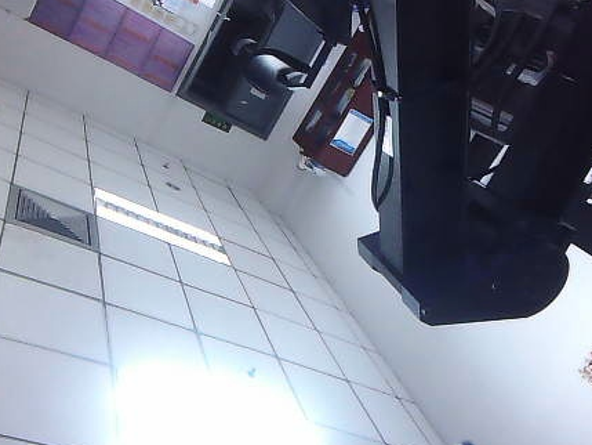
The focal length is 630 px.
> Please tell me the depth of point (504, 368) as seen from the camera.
3.76 metres
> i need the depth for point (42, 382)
2.53 metres
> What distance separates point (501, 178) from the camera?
0.46 metres
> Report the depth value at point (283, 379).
3.61 metres
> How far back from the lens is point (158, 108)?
6.28 metres
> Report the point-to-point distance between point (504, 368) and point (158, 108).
4.15 metres
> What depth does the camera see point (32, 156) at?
4.54 metres
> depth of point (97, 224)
4.11 metres
